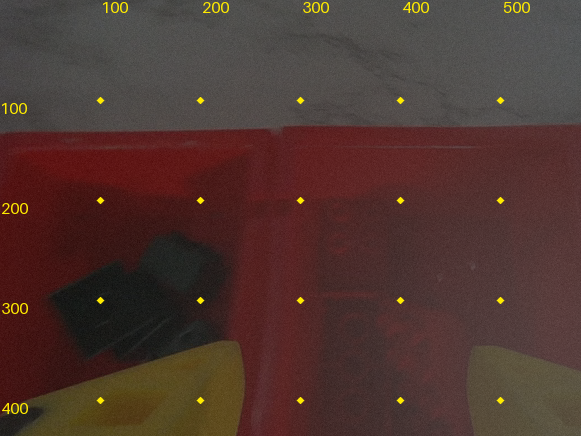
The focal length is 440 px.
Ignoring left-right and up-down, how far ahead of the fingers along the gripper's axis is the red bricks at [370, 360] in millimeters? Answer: Approx. 78 mm.
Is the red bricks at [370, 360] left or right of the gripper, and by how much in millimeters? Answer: 6 mm right.
